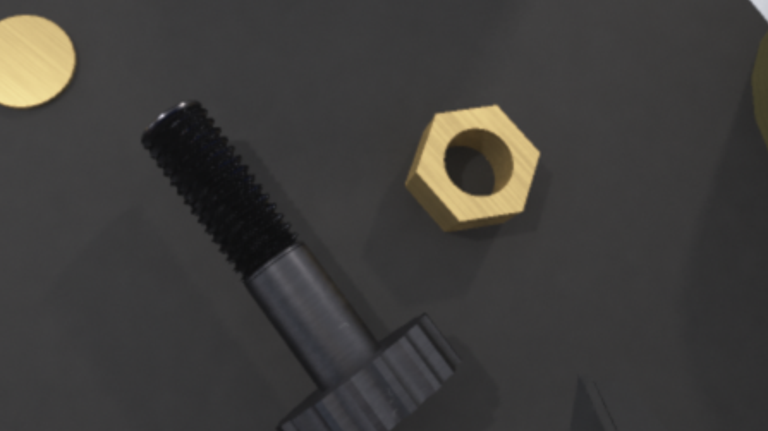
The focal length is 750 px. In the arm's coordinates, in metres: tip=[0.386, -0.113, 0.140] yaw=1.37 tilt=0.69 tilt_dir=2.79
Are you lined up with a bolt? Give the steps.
Bolt: pixel (299, 301)
Where the gripper would land, going straight down: (261, 402)
Offset right in the picture ≈ 0.007 m
Offset up in the picture ≈ 0.020 m
Picture right, in the arm's axes = (cos(yaw), sin(yaw)) = (cos(1.37), sin(1.37)) = (0.199, 0.980)
Picture up, in the arm's axes = (-sin(yaw), cos(yaw)) = (-0.980, 0.199)
Move = offset right · picture right + offset up · picture up = 0.007 · (0.199, 0.980) + 0.020 · (-0.980, 0.199) = (-0.018, 0.011) m
Target = tip + move = (0.386, -0.113) + (-0.018, 0.011) = (0.368, -0.102) m
Distance to move = √((-0.018)² + 0.011²) = 0.021 m
Lined up (within 0.02 m)? 0.021 ≥ 0.02, so no
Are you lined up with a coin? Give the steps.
Coin: pixel (24, 62)
Where the gripper would land, going straight down: (261, 402)
Offset right in the picture ≈ -0.058 m
Offset up in the picture ≈ 0.079 m
Picture right, in the arm's axes = (cos(yaw), sin(yaw)) = (cos(1.37), sin(1.37)) = (0.199, 0.980)
Picture up, in the arm's axes = (-sin(yaw), cos(yaw)) = (-0.980, 0.199)
Move = offset right · picture right + offset up · picture up = -0.058 · (0.199, 0.980) + 0.079 · (-0.980, 0.199) = (-0.089, -0.041) m
Target = tip + move = (0.386, -0.113) + (-0.089, -0.041) = (0.297, -0.154) m
Distance to move = √((-0.089)² + (-0.041)²) = 0.098 m
Lined up (within 0.02 m)? 0.098 ≥ 0.02, so no
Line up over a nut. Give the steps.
Nut: pixel (499, 153)
Where the gripper would land, going straight down: (261, 402)
Offset right in the picture ≈ 0.055 m
Offset up in the picture ≈ 0.058 m
Picture right, in the arm's axes = (cos(yaw), sin(yaw)) = (cos(1.37), sin(1.37)) = (0.199, 0.980)
Picture up, in the arm's axes = (-sin(yaw), cos(yaw)) = (-0.980, 0.199)
Move = offset right · picture right + offset up · picture up = 0.055 · (0.199, 0.980) + 0.058 · (-0.980, 0.199) = (-0.046, 0.065) m
Target = tip + move = (0.386, -0.113) + (-0.046, 0.065) = (0.340, -0.048) m
Distance to move = √((-0.046)² + 0.065²) = 0.080 m
Lined up already (within 0.02 m)? 0.080 ≥ 0.02, so no
